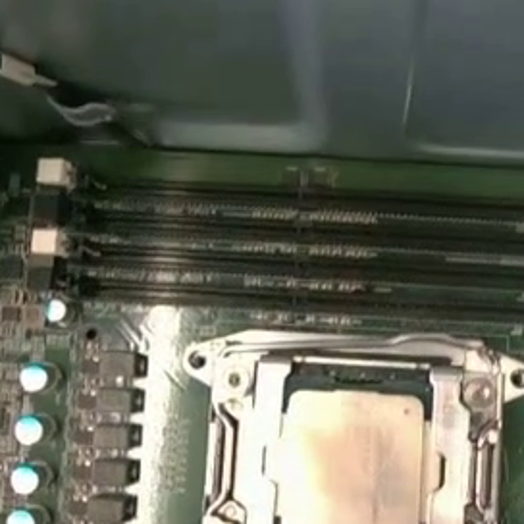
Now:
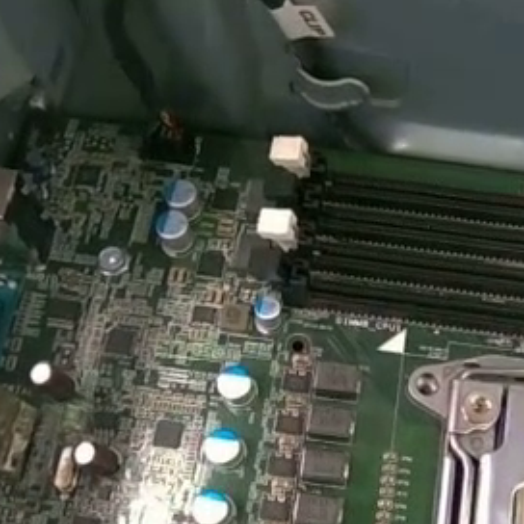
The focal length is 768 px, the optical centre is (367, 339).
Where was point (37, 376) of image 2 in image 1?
out of view
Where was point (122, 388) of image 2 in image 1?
out of view
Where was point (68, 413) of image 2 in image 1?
out of view
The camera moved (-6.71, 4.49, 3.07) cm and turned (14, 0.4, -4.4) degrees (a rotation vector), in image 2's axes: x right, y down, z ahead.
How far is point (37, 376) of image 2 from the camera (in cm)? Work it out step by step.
Match in image 1: out of view, so can't triangulate
Depth by eye ≈ 17.0 cm
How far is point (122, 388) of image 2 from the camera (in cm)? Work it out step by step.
Match in image 1: out of view, so can't triangulate
Depth by eye ≈ 18.2 cm
